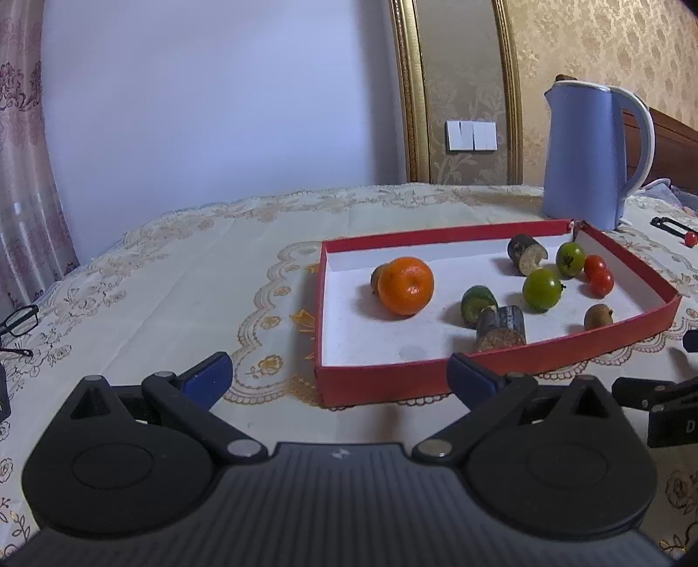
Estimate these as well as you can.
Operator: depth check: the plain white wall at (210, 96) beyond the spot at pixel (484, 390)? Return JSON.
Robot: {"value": true}
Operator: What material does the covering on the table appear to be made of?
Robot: The table covering appears to be made of patterned fabric.
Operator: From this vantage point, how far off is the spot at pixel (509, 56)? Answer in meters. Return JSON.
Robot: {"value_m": 0.760}
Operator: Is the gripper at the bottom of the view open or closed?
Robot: The gripper is open.
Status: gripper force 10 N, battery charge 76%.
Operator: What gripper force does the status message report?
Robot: 10 N
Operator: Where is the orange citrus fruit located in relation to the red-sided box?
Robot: The orange citrus fruit is inside the red-sided box.
